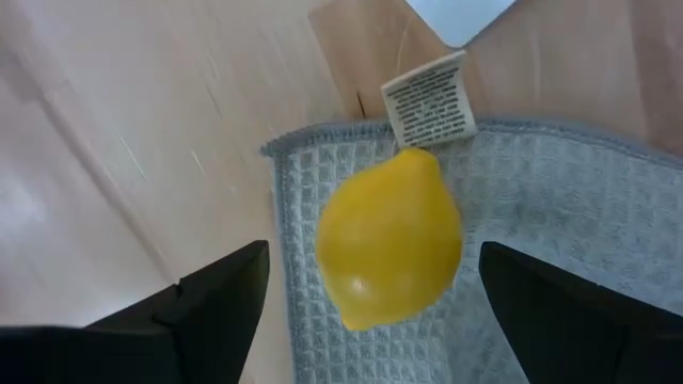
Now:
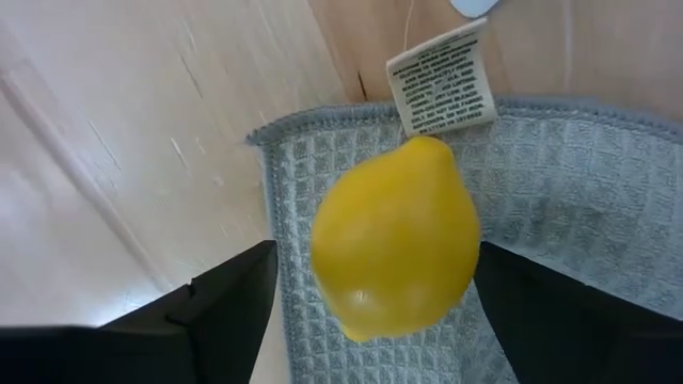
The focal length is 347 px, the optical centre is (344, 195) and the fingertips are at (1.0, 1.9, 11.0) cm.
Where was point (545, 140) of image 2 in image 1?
[519, 152]
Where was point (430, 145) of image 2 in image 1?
[419, 157]
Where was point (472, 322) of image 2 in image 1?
[459, 316]
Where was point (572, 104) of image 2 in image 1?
[541, 121]
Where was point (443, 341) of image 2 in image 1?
[434, 334]
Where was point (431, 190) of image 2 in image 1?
[420, 194]
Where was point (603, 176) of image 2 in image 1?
[568, 184]
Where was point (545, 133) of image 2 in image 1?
[519, 147]
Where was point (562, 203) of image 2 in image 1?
[535, 207]
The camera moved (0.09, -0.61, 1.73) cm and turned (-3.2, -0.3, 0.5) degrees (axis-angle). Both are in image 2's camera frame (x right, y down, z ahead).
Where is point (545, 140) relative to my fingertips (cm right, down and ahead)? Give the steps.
Same point in image 1: (519, 152)
Lens distortion: small
Without the rotation = (519, 152) rotated by (3.2, 0.3, -0.5) degrees = (522, 130)
Shift in x = 522 − 545 = -23 px
Pixels from centre = 522 − 344 = 178 px
Depth = (focal length × move right − pixels from centre × move ahead) / shift = (347 × 0.09 − 178 × 1.73) / (-23) = (31.23 − 307.94) / (-23) = -276.71 / (-23) = 12.0 cm
Right of the camera = (x − centre x) × depth / focal length = (545 − 344) × 12.0 / 347 = 7.0 cm
Down from the camera = (y − centre y) × depth / focal length = (140 − 195) × 12.0 / 347 = -1.9 cm
From the fingertips = (right, down, depth) − fingertips = (7.0, -1.9, 12.0) − (1.0, 1.9, 11.0) = (6.0, -3.8, 1.0) cm
Would the fingertips close on that exact spot? no
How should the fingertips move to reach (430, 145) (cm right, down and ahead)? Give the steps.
Same point in image 1: (419, 157)
Lens distortion: small
Without the rotation = (419, 157) rotated by (3.2, 0.3, -0.5) degrees = (421, 137)
Shift in x = 421 − 430 = -9 px, too small to triangulate
Depth ≈ 9.7 cm
Right of the camera = (x − centre x) × depth / focal length = (430 − 344) × 9.7 / 347 = 2.4 cm
Down from the camera = (y − centre y) × depth / focal length = (145 − 195) × 9.7 / 347 = -1.4 cm
From the fingertips = (right, down, depth) − fingertips = (2.4, -1.4, 9.7) − (1.0, 1.9, 11.0) = (1.4, -3.3, -1.3) cm
Would the fingertips close on that exact spot? no
